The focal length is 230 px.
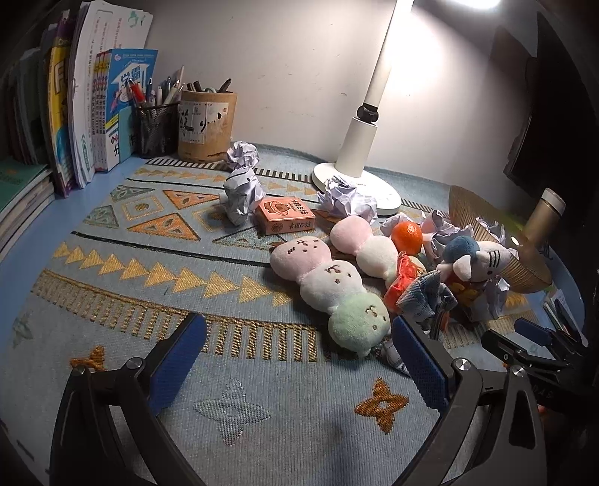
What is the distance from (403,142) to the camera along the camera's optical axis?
1.333 feet

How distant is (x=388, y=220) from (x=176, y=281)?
0.238 metres

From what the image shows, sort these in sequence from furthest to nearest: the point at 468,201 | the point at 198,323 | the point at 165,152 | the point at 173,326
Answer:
the point at 468,201 > the point at 165,152 > the point at 173,326 > the point at 198,323

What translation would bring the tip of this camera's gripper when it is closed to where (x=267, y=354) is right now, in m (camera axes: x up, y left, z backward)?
(-0.035, 0.019, -0.011)

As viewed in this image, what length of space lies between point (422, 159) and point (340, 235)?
0.363 meters

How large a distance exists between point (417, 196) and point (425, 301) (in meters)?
0.378

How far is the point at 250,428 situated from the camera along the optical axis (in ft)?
0.330

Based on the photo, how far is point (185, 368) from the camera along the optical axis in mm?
83

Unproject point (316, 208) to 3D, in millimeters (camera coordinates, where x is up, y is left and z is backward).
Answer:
(55, -26, -300)

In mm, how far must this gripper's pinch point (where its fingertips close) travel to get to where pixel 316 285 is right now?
38

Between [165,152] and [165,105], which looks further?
[165,152]

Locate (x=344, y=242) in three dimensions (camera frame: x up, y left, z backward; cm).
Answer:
(0.7, -4.6, -22.1)

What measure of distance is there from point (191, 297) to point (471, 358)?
0.863 ft

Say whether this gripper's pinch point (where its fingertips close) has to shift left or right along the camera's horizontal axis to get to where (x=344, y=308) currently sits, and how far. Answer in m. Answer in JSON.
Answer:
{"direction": "right", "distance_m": 0.033}

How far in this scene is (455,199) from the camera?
0.287 m

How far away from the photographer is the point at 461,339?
17.7 cm

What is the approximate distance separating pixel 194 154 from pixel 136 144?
0.147m

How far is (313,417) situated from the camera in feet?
0.371

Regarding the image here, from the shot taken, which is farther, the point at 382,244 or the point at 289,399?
the point at 382,244

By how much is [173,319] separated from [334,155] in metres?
0.407

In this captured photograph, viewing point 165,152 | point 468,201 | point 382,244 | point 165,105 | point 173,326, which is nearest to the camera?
point 173,326

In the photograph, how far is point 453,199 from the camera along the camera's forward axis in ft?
0.962

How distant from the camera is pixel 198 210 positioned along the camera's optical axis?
241 millimetres

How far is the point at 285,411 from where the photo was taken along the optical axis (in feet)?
0.373

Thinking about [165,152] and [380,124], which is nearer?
[165,152]

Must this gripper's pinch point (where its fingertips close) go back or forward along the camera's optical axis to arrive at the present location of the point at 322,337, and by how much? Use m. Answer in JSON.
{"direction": "forward", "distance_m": 0.029}

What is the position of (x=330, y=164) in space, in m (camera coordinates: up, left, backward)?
(0.154, -0.061, -0.394)
